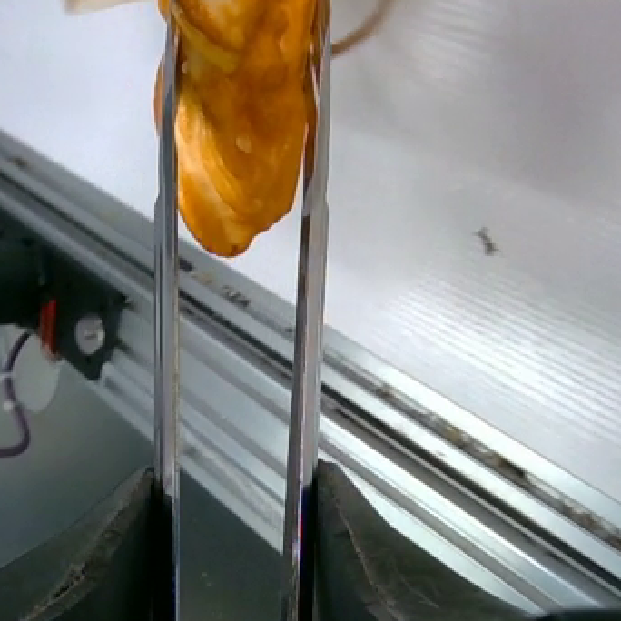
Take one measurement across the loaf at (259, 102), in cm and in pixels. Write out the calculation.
Real size ≈ 3.3 cm
Edge pixels: (177, 102), (309, 102)
Apparent size = 309 − 177 = 132 px
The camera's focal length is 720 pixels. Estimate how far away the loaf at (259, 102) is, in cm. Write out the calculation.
Depth = focal length × real size / apparent size = 720 × 3.3 / 132 = 18.0 cm
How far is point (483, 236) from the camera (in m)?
0.308
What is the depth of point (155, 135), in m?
0.445
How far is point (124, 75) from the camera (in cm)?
45.3
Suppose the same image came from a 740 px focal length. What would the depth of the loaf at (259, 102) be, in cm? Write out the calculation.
Depth = focal length × real size / apparent size = 740 × 3.3 / 132 = 18.5 cm
